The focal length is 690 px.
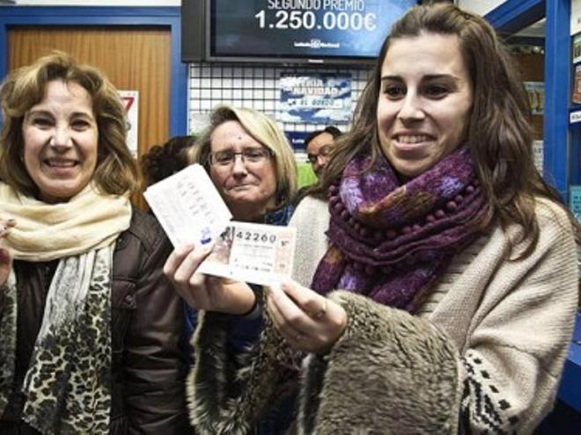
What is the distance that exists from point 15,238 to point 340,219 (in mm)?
727

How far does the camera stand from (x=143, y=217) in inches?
63.3

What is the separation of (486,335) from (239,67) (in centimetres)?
302

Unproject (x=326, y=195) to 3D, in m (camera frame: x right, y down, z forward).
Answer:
(0.07, -0.04, 1.34)

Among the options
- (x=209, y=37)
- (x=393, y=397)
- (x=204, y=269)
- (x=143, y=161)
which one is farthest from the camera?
(x=209, y=37)

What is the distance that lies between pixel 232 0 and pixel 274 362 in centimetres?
285

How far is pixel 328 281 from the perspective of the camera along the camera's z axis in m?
1.23

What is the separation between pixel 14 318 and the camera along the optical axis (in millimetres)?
1434

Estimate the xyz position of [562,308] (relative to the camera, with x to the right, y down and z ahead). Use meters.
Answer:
(0.42, 0.14, 1.06)

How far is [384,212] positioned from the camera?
1.14 metres

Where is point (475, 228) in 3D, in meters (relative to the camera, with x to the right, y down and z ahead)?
(0.30, 0.02, 1.10)

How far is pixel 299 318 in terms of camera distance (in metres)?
1.02

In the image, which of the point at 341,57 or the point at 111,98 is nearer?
the point at 111,98

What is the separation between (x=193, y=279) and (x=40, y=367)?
438 mm

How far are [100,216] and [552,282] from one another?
949mm

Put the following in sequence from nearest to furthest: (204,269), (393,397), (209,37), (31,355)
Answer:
(393,397)
(204,269)
(31,355)
(209,37)

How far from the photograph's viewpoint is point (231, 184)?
1.95m

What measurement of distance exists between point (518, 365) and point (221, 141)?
1.22 m

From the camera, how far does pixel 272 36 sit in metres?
3.73

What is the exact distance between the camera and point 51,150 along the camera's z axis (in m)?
1.53

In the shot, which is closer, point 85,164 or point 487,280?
point 487,280

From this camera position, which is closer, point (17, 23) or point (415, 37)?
point (415, 37)

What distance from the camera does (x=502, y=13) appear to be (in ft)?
10.1
